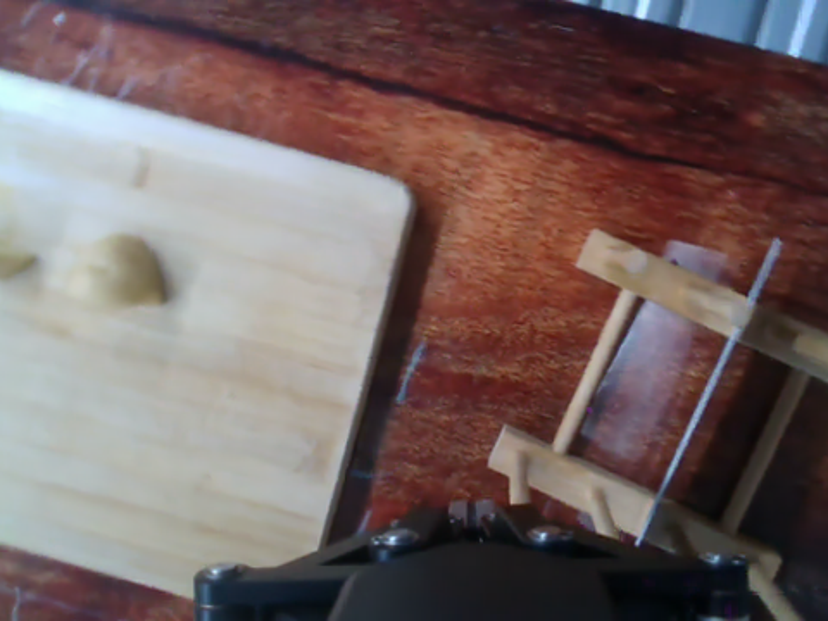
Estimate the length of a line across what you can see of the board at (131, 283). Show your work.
Actual size ≈ 23.1 cm
Opposite edges: (58, 558), (176, 120)
Apparent size = √((176 − 58)² + (558 − 120)²) = 454 px
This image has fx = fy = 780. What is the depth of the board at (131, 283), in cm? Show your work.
Depth = focal length × actual size ÷ apparent size = 780 × 23.1 ÷ 454 = 39.7 cm
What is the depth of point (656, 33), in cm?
39.4
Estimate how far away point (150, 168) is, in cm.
38.5
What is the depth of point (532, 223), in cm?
40.1
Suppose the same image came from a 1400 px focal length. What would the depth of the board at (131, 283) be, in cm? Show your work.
Depth = focal length × actual size ÷ apparent size = 1400 × 23.1 ÷ 454 = 71.2 cm
